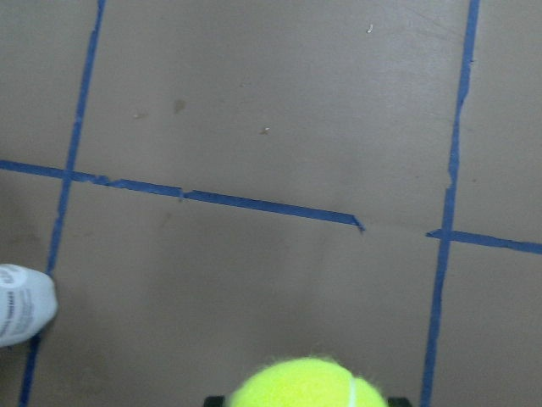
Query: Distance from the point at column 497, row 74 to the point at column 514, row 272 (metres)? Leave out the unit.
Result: 0.197
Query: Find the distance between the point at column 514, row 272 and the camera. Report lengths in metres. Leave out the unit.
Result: 0.374
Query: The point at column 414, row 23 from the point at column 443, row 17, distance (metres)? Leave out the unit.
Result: 0.030
